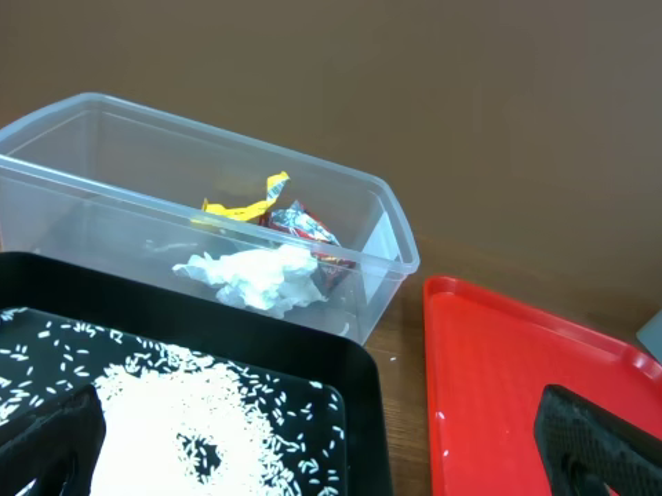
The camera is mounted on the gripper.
The white tissue wad, relative to the gripper: left side or right side?
Left
What lateral offset separates the black tray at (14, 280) from the gripper's fingertips?
208 mm left
How far away along the pointing direction is the black tray from the gripper fingertips?
~188 mm
If the hand keeps moving straight where it points, how far until the fingertips are level with the white tissue wad?
~221 mm
